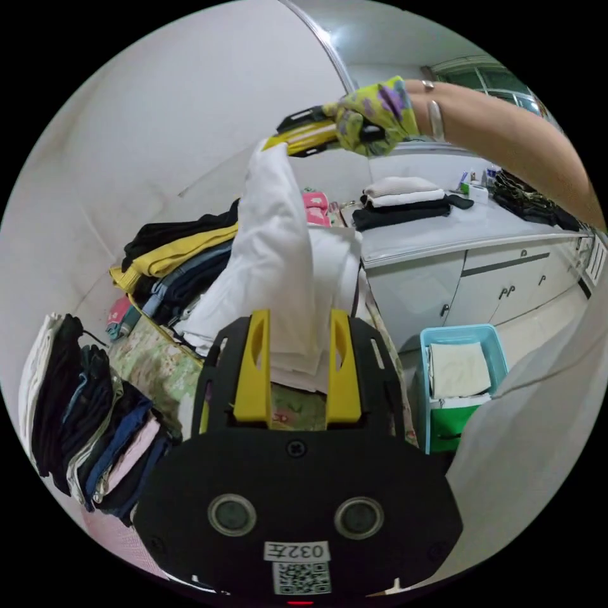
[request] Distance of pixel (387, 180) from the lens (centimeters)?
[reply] Around 57.8 centimeters.
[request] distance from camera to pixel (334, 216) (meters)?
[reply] Around 0.829 meters.
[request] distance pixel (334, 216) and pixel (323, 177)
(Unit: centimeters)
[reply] Around 22.1 centimeters.
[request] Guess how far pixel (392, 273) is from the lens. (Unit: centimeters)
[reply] Around 56.4 centimeters.
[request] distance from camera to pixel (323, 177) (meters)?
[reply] Around 0.765 meters.
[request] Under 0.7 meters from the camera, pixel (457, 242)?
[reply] Yep.
